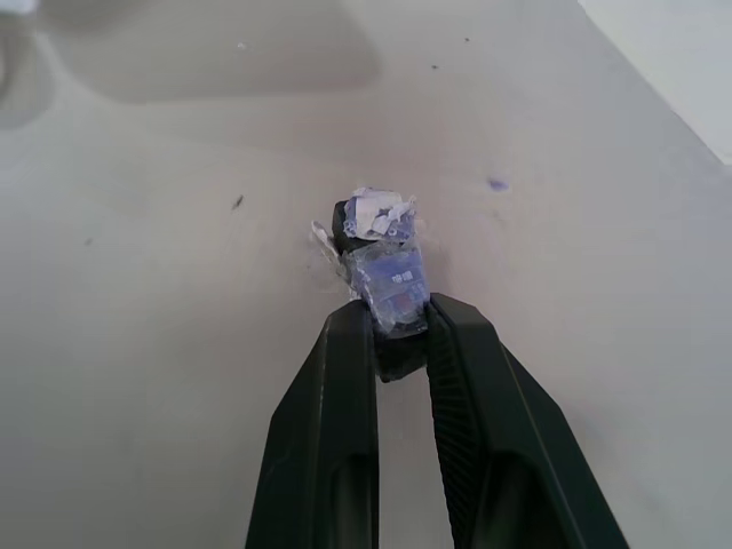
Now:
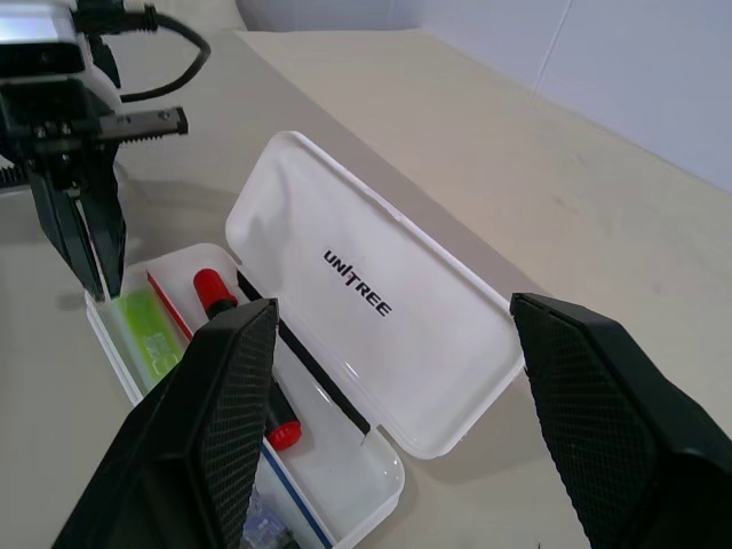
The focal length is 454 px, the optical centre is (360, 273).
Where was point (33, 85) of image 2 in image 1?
out of view
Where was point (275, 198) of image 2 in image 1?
out of view
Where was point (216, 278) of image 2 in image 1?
out of view
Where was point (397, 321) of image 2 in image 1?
out of view
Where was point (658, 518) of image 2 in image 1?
on the gripper
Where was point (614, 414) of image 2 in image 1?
on the gripper
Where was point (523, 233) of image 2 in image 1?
out of view
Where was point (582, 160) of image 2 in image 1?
out of view
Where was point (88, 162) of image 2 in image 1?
out of view
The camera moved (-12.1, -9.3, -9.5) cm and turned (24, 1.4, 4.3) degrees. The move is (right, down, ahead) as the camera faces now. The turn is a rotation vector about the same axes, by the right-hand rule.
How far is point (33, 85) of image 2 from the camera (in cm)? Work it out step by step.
Same point in image 1: out of view, so can't triangulate
Depth by eye ~ 19.8 cm
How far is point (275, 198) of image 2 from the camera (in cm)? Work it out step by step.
Same point in image 1: out of view, so can't triangulate
Depth by eye ~ 28.2 cm
